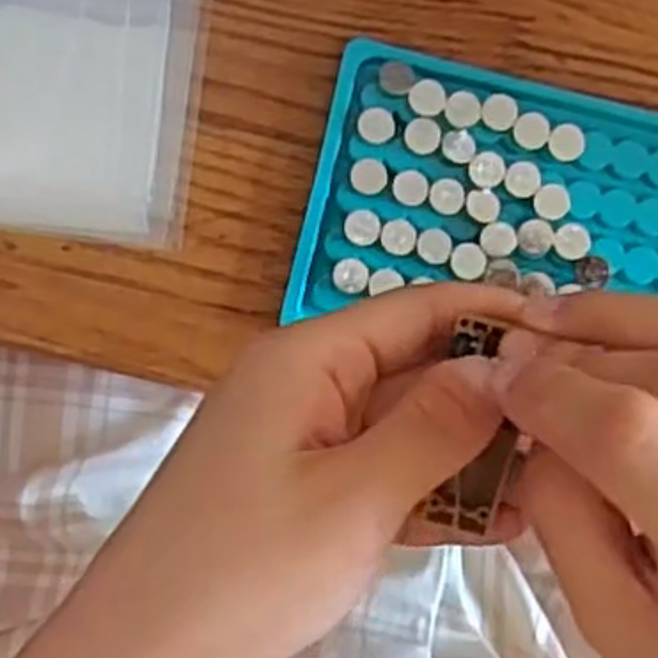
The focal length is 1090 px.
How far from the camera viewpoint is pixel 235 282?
345 mm

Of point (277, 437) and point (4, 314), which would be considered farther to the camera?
point (4, 314)

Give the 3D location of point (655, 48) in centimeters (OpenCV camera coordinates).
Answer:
(10.3, -8.9, 34.5)

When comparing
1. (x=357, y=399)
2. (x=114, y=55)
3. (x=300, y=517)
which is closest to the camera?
(x=300, y=517)

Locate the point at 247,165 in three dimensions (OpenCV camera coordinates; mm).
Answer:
(-26, -52, 342)

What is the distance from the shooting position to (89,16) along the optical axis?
33.4 cm

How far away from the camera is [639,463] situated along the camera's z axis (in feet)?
0.67

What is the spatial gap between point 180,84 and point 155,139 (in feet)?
0.06

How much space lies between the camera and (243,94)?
0.34 meters

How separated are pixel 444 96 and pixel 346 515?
158mm

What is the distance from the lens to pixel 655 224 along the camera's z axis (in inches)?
13.71

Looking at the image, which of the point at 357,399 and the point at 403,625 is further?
the point at 403,625

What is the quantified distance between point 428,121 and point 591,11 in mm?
65

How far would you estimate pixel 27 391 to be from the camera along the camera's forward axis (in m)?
0.37

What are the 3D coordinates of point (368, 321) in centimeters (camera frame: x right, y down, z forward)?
(0.9, -0.2, 25.1)

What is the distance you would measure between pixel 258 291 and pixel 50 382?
7.9 cm

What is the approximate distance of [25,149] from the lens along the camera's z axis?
33.7 centimetres

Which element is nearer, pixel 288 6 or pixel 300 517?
pixel 300 517

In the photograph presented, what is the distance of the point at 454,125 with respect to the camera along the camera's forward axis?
13.20 inches

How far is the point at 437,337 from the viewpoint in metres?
0.26

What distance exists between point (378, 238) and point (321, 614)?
5.65 inches

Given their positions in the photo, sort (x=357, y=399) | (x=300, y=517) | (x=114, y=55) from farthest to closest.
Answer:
(x=114, y=55) > (x=357, y=399) > (x=300, y=517)

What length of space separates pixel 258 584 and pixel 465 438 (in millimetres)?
54
